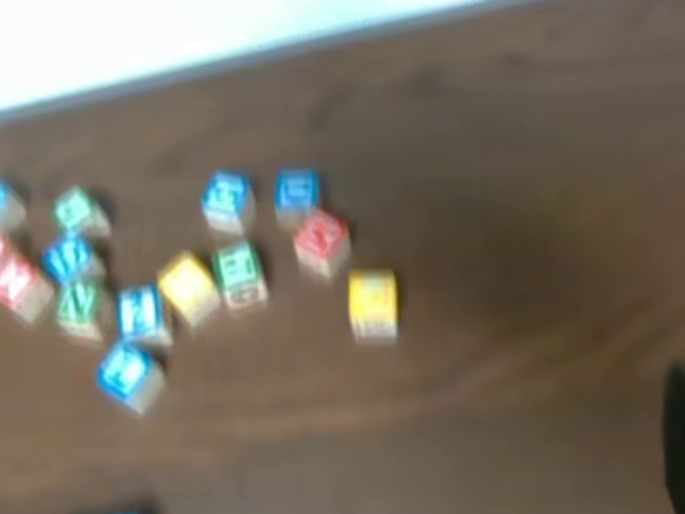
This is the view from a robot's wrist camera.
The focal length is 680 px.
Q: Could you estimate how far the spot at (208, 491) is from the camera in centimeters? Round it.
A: 44 cm
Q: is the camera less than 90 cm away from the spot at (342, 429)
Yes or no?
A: Yes
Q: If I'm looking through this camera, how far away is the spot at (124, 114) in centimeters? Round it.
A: 60 cm
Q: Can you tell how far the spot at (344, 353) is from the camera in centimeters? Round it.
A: 47 cm
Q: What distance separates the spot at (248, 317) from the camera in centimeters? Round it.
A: 49 cm
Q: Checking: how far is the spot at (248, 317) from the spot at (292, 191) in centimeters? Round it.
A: 10 cm
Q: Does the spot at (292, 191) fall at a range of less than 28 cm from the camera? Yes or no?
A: No
